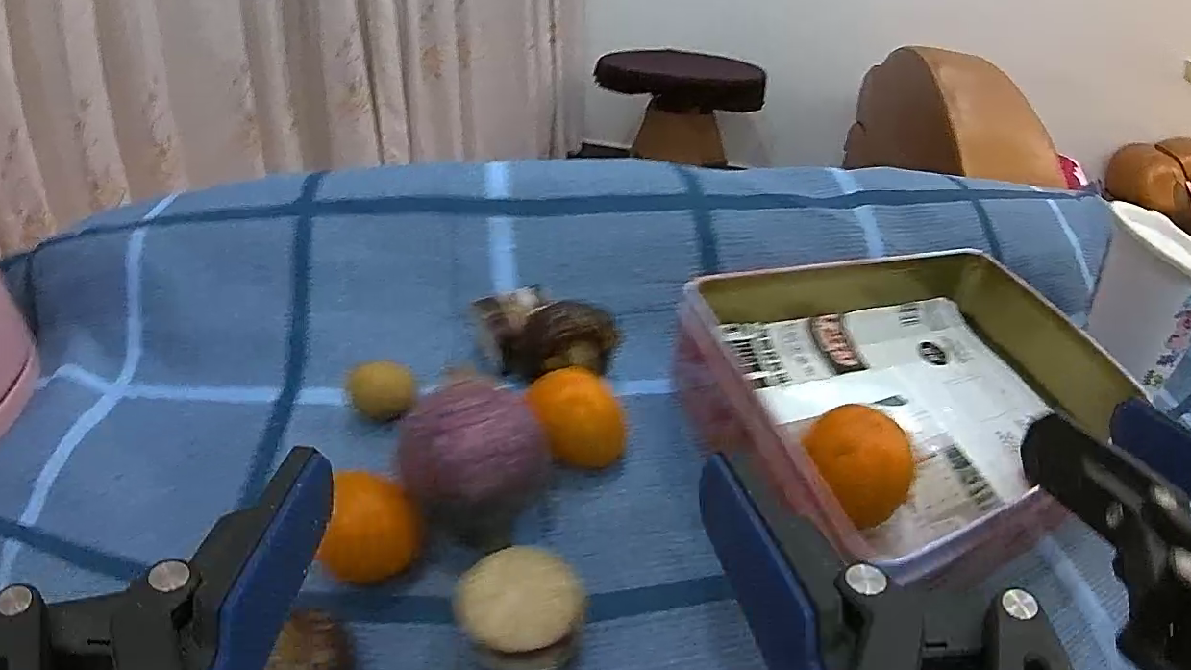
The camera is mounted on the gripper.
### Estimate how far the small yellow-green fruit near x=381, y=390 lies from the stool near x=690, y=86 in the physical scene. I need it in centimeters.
Around 184.5 cm, point to point.

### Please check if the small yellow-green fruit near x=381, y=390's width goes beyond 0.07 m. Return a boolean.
False

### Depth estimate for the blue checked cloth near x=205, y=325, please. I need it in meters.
The depth is 0.277 m.

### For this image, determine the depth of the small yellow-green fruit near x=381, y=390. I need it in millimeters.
About 233 mm.

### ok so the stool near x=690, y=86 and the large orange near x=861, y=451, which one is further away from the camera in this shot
The stool is the farther one.

